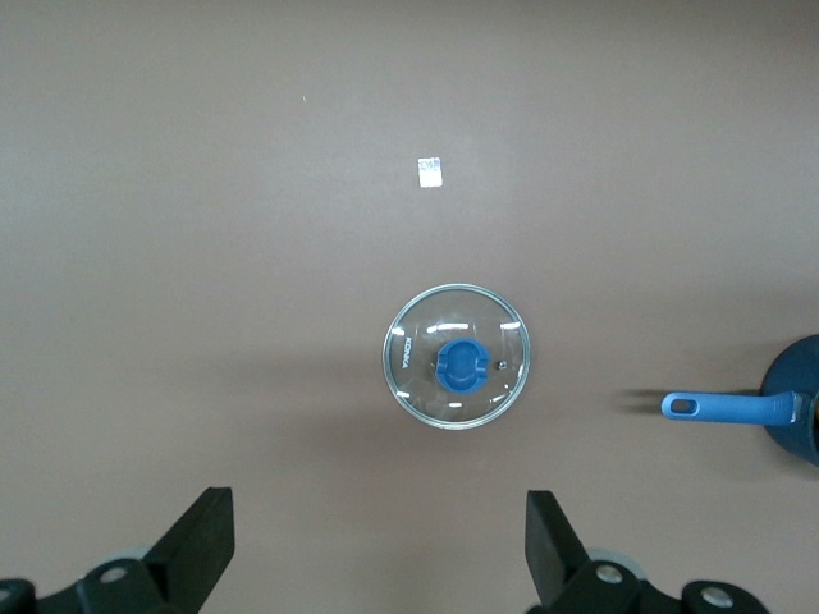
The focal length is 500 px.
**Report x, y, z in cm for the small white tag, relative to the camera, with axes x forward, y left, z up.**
(55.7, -1.9, 15.1)

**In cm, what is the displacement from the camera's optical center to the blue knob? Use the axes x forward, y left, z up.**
(54.1, -5.3, -6.0)

